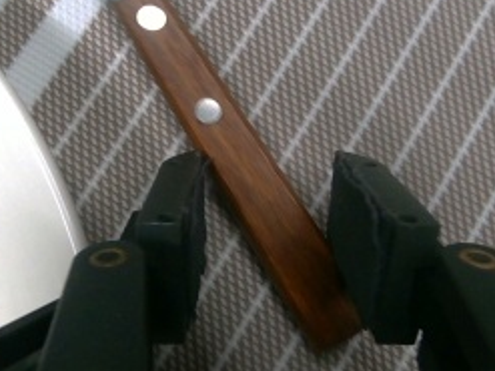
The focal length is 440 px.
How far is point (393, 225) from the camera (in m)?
0.069
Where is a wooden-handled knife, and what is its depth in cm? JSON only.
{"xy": [283, 233], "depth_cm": 9.3}
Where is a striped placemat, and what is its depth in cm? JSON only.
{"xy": [445, 55], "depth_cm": 11.4}
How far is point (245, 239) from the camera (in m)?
0.108
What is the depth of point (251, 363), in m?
0.108
